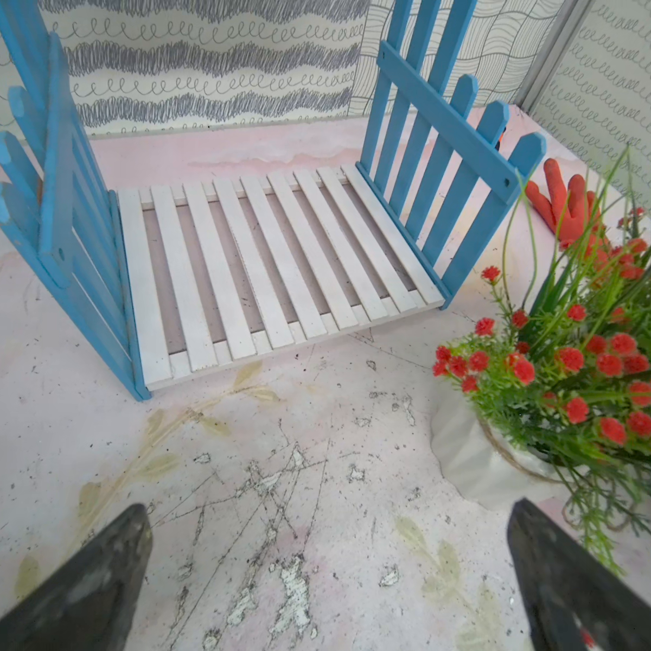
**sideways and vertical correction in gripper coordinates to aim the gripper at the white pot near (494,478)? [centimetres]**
Right 11.0 centimetres, down 11.2 centimetres.

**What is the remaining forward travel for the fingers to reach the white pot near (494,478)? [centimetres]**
11.0 centimetres.

